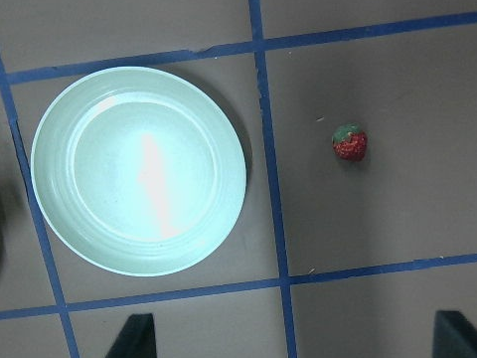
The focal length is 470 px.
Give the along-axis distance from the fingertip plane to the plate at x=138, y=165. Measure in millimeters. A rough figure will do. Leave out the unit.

294

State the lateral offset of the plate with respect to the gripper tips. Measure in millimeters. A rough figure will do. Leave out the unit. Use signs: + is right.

-135

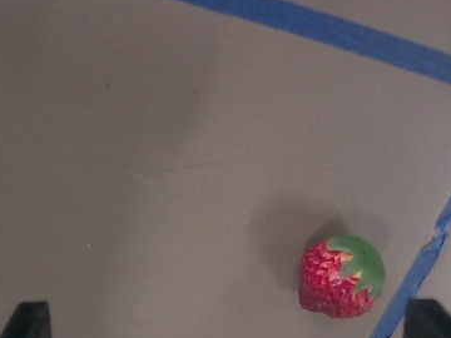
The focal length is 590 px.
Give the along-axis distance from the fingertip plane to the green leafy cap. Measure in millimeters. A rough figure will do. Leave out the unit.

63

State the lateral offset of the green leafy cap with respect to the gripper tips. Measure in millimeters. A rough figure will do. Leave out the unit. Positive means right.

+56

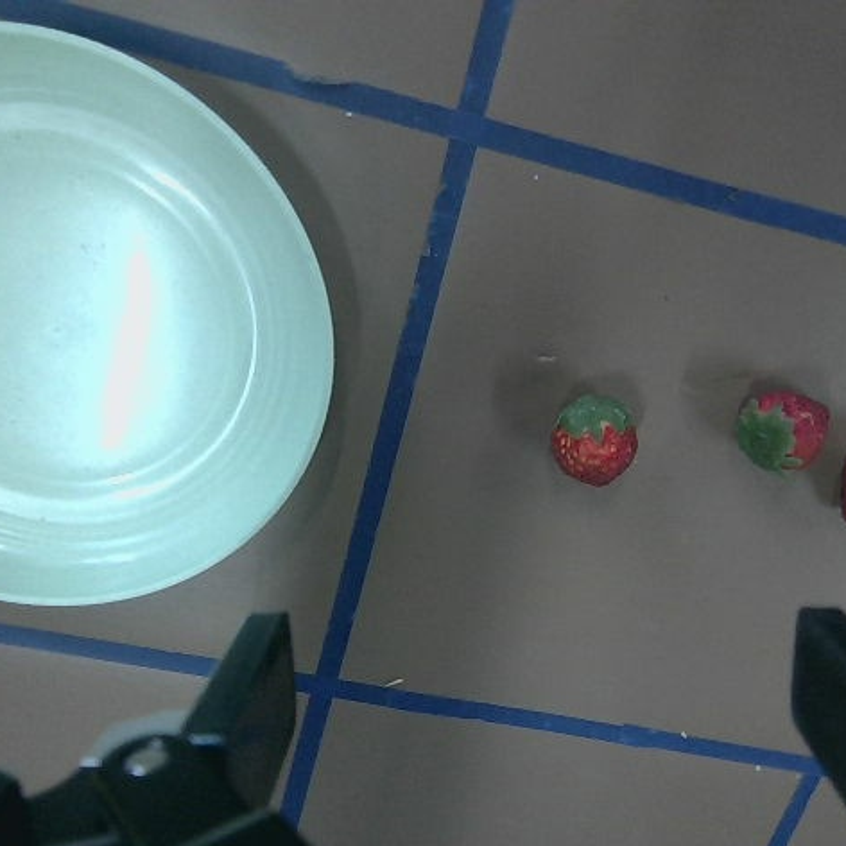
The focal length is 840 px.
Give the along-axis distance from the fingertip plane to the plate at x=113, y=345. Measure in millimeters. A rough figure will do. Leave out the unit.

146

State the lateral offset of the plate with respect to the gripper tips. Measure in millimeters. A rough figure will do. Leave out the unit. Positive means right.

-145

